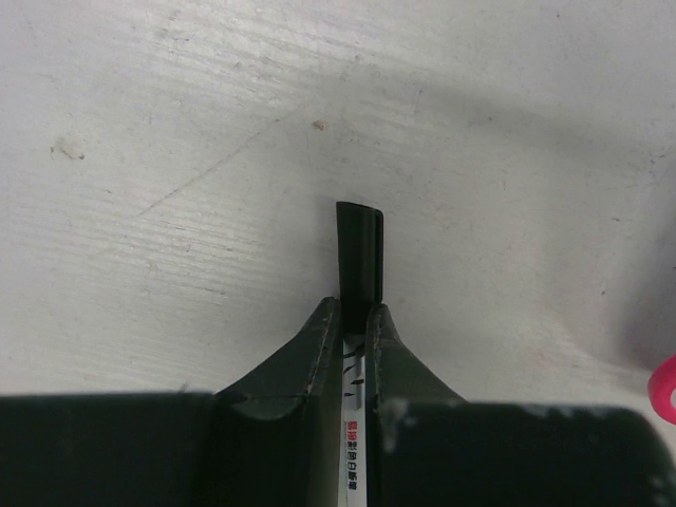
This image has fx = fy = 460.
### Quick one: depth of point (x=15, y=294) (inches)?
Depth: 5.8 inches.

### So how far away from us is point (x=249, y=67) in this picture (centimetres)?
The depth is 13.1 centimetres.

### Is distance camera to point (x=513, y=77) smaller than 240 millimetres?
yes

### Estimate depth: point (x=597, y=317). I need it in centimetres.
Somewhere near 15.6 centimetres.

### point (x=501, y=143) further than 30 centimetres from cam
no

